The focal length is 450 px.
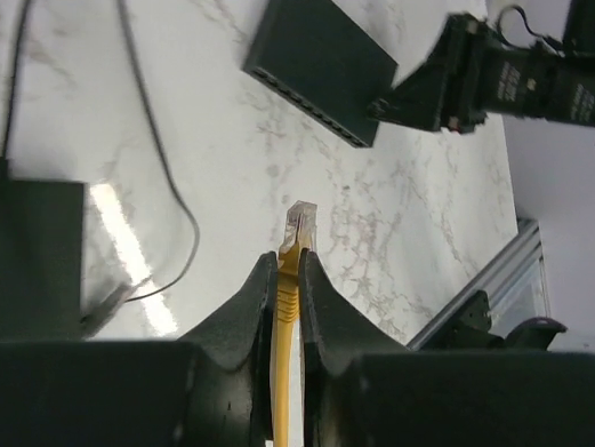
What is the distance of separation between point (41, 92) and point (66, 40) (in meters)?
0.040

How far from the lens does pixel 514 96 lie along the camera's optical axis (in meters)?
0.370

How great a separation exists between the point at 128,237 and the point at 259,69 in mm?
172

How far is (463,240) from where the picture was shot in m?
0.638

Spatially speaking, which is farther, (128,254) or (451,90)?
(451,90)

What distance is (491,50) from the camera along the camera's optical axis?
37.0cm

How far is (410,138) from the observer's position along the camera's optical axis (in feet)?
1.777

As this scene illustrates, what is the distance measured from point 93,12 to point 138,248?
172 millimetres

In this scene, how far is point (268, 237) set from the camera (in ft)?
1.376

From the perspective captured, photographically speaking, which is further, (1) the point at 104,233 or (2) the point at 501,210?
(2) the point at 501,210

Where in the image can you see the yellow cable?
[286, 293]

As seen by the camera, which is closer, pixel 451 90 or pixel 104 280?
pixel 104 280

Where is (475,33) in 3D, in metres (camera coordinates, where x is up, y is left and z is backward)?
(0.157, -0.148, -0.364)

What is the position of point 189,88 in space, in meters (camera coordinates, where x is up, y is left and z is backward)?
(0.108, 0.087, -0.354)

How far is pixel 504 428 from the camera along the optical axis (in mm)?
31

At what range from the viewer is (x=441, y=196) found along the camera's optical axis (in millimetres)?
594

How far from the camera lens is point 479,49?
0.368 meters

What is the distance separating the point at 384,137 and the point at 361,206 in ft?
0.280
